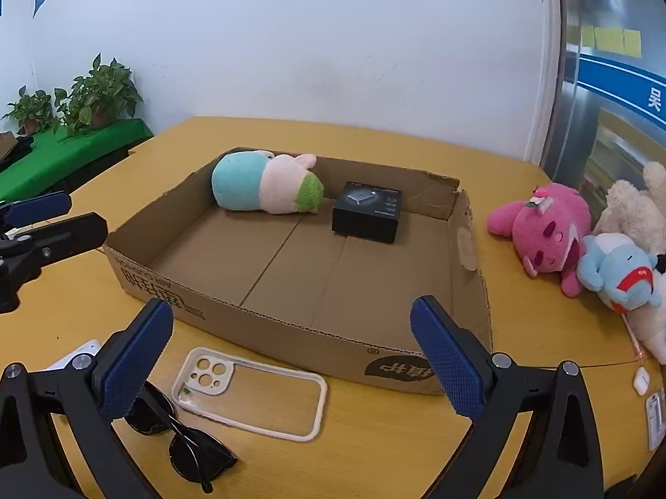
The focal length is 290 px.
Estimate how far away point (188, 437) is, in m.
0.20
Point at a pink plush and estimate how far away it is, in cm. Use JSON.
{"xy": [528, 222], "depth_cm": 34.8}
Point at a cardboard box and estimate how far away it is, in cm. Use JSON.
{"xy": [301, 294], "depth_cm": 35.6}
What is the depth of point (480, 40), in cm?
64.3
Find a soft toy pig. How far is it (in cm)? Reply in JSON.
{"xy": [246, 179], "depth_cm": 45.5}
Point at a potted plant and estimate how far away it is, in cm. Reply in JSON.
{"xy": [97, 97], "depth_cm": 100.7}
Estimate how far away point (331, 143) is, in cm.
81.3
